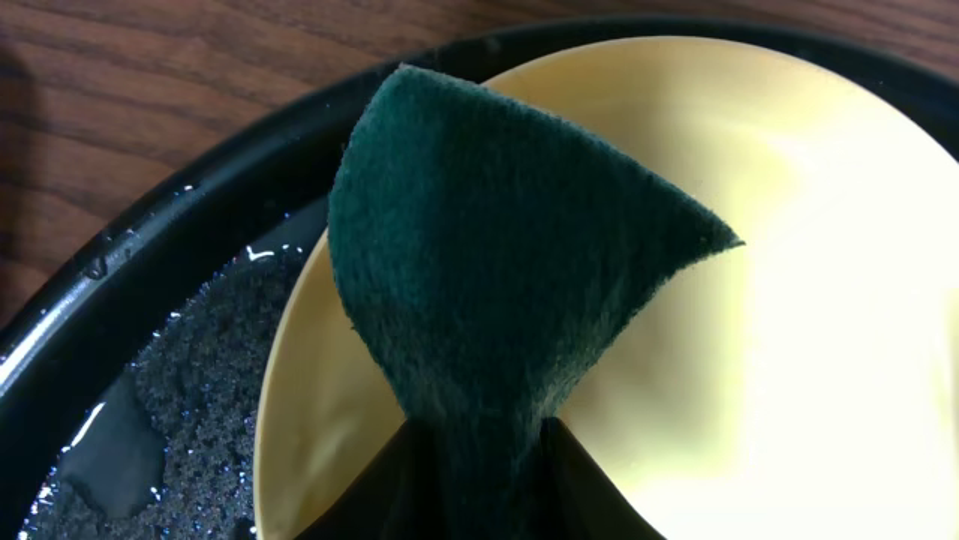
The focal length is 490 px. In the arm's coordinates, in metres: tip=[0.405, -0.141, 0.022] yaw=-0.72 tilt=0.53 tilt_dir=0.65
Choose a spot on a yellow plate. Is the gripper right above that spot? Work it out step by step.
Yellow plate: pixel (779, 300)
Going straight down, the gripper lands at: (478, 443)
Gap right in the picture ≈ 0.083 m
Gap up in the picture ≈ 0.029 m
Picture right, in the arm's axes = (cos(yaw), sin(yaw)) = (cos(-0.72), sin(-0.72)) = (0.752, -0.659)
Picture up, in the arm's axes = (-sin(yaw), cos(yaw)) = (0.659, 0.752)
Move = gap right × picture right + gap up × picture up = 0.083 × (0.752, -0.659) + 0.029 × (0.659, 0.752) = (0.082, -0.033) m
New position = tip + move = (0.405, -0.141) + (0.082, -0.033) = (0.487, -0.174) m
Distance to move = √(0.082² + (-0.033)²) = 0.088 m
Lined up (within 0.02 m)? 0.088 ≥ 0.02, so no
